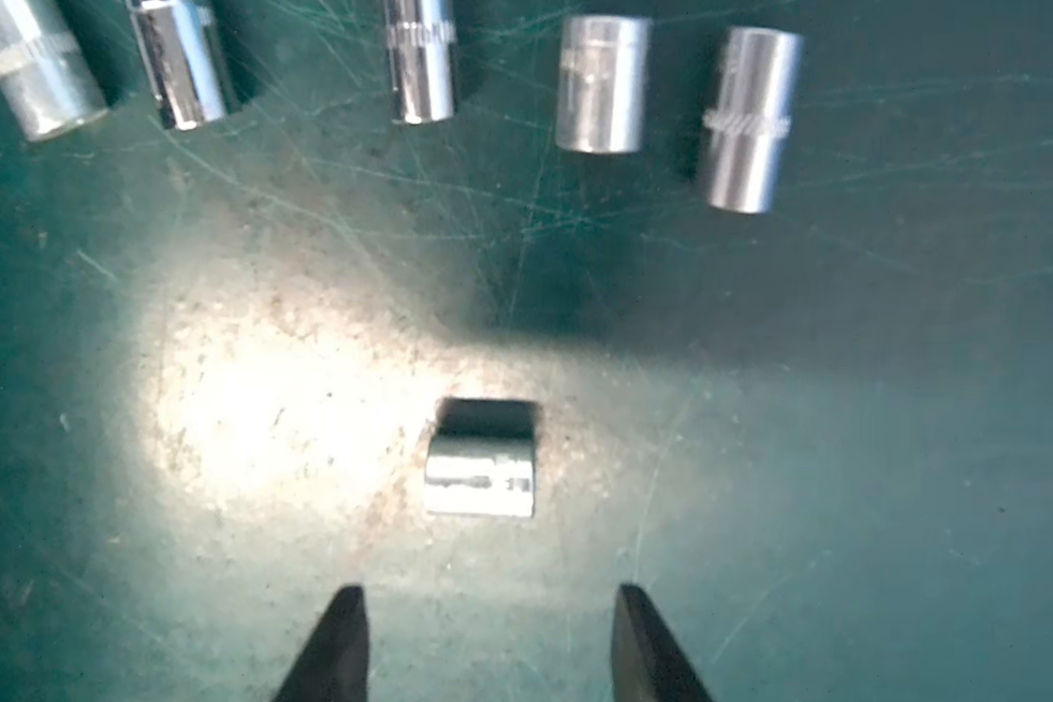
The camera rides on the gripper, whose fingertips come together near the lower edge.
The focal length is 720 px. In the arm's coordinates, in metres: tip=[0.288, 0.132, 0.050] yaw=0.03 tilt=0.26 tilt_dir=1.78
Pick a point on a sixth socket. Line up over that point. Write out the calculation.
Sixth socket: pixel (479, 473)
Where the gripper would land: (481, 523)
Error right in the picture: about -0.001 m
Error up in the picture: about 0.008 m
Picture right, in the arm's axes = (cos(yaw), sin(yaw)) = (cos(0.03), sin(0.03)) = (1.000, 0.030)
Picture up, in the arm's axes = (-sin(yaw), cos(yaw)) = (-0.030, 1.000)
Move = error right * picture right + error up * picture up = -0.001 * (1.000, 0.030) + 0.008 * (-0.030, 1.000) = (-0.001, 0.008) m
Goal = tip + move = (0.288, 0.132) + (-0.001, 0.008) = (0.287, 0.140) m
Distance to move = sqrt((-0.001)^2 + 0.008^2) = 0.008 m
Already lined up (within 0.02 m)? 0.008 < 0.02, so yes
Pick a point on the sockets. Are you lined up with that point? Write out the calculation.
Sockets: pixel (421, 27)
Where the gripper would land: (481, 523)
Error right in the picture: about -0.010 m
Error up in the picture: about 0.076 m
Picture right, in the arm's axes = (cos(yaw), sin(yaw)) = (cos(0.03), sin(0.03)) = (1.000, 0.030)
Picture up, in the arm's axes = (-sin(yaw), cos(yaw)) = (-0.030, 1.000)
Move = error right * picture right + error up * picture up = -0.010 * (1.000, 0.030) + 0.076 * (-0.030, 1.000) = (-0.012, 0.076) m
Goal = tip + move = (0.288, 0.132) + (-0.012, 0.076) = (0.276, 0.208) m
Distance to move = sqrt((-0.012)^2 + 0.076^2) = 0.077 m
Lined up (within 0.02 m)? 0.077 >= 0.02, so no
